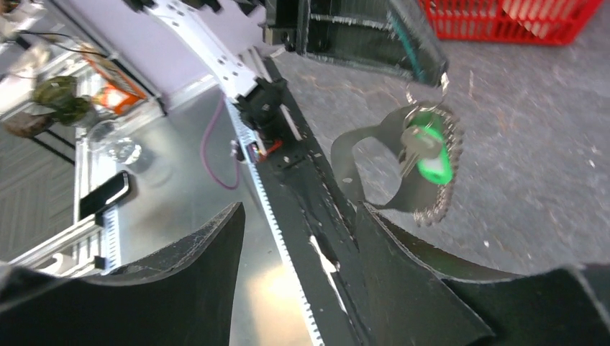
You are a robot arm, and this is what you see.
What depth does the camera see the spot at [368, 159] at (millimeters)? about 588 mm
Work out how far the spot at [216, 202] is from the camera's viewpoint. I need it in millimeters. about 651 mm
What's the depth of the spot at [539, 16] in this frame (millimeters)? about 528 mm
